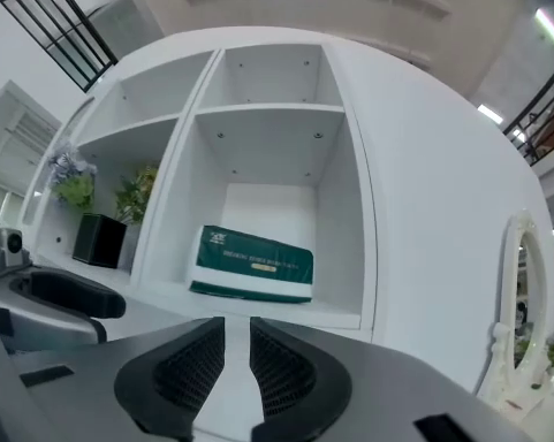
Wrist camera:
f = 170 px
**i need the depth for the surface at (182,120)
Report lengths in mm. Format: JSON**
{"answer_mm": 261}

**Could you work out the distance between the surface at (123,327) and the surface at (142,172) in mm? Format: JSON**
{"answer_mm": 471}

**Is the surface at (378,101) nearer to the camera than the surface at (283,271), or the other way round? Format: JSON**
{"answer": "surface at (283,271)"}

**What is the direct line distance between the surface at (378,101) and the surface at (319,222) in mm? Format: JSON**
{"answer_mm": 538}

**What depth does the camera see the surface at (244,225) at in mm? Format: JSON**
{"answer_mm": 449}

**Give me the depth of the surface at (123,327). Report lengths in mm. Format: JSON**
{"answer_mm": 339}

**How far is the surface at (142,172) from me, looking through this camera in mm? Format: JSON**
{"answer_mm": 377}

